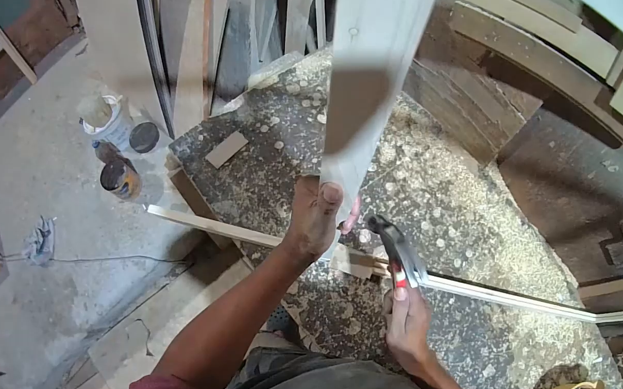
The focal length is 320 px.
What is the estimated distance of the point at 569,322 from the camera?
57.5cm

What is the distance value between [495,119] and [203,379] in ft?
3.31

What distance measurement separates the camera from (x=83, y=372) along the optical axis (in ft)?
3.60

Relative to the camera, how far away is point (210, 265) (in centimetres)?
131.2

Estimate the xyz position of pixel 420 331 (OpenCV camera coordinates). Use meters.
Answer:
(0.143, 0.175, 0.373)

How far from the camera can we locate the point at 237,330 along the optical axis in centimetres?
30.8

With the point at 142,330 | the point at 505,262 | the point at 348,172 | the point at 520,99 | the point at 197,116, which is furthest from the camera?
the point at 142,330

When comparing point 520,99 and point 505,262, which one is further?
point 520,99

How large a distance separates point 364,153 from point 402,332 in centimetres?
27.4

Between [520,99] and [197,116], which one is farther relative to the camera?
[197,116]

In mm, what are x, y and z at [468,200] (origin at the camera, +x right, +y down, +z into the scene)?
(372, 7, 699)

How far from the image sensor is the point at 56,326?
0.92 meters

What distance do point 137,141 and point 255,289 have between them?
116.8 cm

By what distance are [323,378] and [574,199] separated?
0.95m

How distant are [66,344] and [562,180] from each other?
1.86 metres

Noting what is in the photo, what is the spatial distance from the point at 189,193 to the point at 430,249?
0.65m

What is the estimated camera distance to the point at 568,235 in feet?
2.77

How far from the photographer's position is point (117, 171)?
108.9cm

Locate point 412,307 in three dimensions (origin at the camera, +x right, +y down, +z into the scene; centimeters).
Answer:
(12.9, 14.1, 37.5)

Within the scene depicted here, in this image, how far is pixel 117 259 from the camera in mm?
1073

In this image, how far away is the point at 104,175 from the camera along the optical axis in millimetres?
1050

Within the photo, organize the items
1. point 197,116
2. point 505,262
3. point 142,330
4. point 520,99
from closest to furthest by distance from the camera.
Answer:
1. point 505,262
2. point 520,99
3. point 197,116
4. point 142,330
